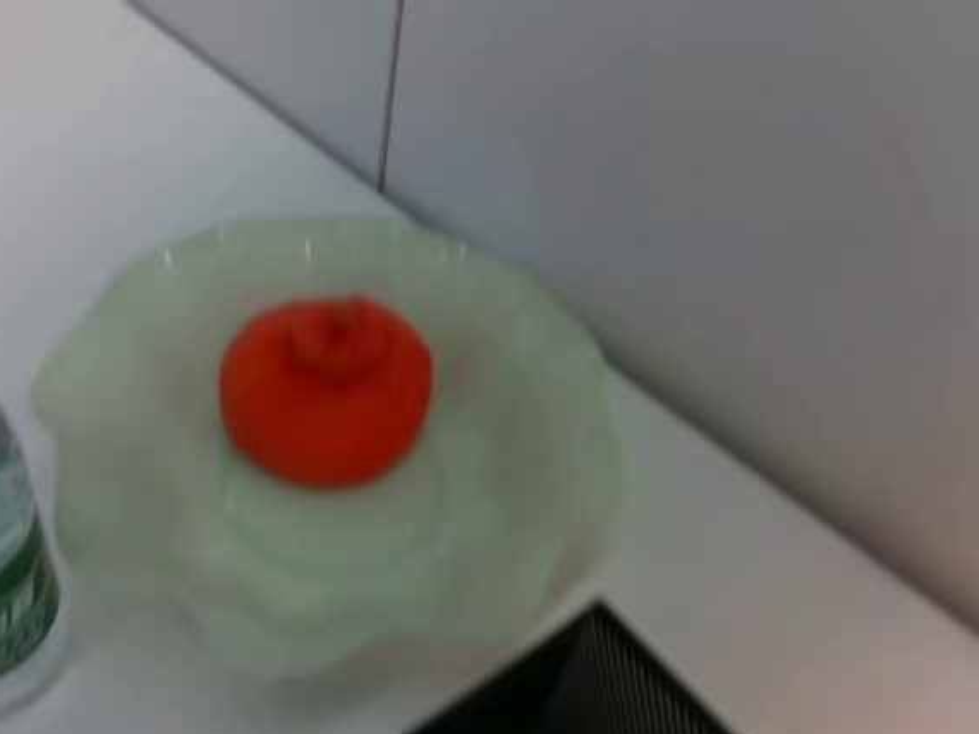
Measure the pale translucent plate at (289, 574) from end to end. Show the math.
Actual size ≈ 20.5 cm
Edges: (57, 487), (600, 389)
Size in pixels = √((600 − 57)² + (487 − 389)²) = 552 px
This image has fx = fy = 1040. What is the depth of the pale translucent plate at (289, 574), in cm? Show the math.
Distance = focal length × actual size / size in pixels = 1040 × 20.5 / 552 = 38.6 cm
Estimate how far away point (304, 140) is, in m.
0.586
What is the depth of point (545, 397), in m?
0.428
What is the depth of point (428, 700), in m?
0.378
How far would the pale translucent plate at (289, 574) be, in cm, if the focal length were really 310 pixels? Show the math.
Distance = focal length × actual size / size in pixels = 310 × 20.5 / 552 = 11.5 cm
